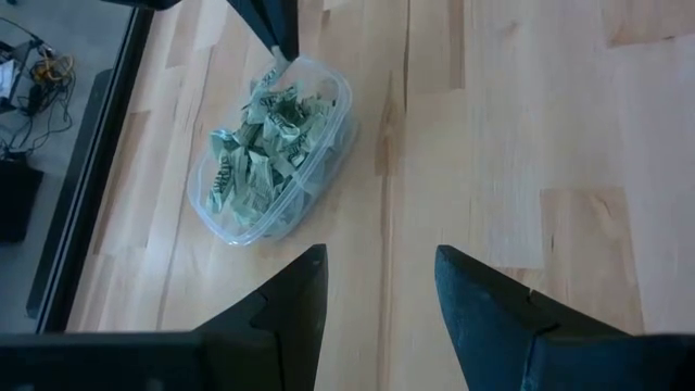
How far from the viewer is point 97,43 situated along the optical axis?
2.25m

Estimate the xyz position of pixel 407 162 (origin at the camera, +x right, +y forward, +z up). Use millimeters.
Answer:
(42, 257, 26)

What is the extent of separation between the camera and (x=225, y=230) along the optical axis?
10.05 inches

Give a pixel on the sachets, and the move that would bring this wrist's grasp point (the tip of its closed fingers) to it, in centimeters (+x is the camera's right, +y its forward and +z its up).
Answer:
[261, 152], offset (-7.7, 15.3, 5.3)

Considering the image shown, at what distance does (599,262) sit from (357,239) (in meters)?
0.15

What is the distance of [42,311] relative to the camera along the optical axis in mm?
359

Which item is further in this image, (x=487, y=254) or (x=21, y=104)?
(x=21, y=104)

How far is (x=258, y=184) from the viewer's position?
0.847 ft

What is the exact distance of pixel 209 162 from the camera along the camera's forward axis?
0.919 ft

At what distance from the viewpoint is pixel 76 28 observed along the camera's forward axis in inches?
95.62

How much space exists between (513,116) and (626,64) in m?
0.07

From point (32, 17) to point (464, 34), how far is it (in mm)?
3832

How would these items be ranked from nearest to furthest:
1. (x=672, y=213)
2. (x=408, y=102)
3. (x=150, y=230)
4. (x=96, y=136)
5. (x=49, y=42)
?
(x=672, y=213) < (x=408, y=102) < (x=150, y=230) < (x=96, y=136) < (x=49, y=42)

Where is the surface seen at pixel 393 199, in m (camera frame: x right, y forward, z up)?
(0.031, 0.253, 0.000)

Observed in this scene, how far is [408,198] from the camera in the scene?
0.25 meters

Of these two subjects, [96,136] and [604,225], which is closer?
[604,225]

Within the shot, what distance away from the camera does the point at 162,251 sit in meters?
0.34

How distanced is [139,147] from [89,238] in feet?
0.38
